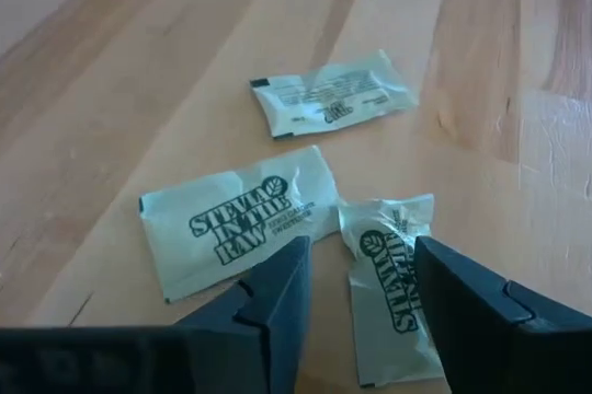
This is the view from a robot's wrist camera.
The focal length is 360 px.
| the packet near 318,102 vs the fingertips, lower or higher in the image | Higher. |
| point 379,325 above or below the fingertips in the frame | Below. |
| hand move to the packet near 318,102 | Left by 1.8 centimetres, up by 4.0 centimetres and forward by 5.2 centimetres. |
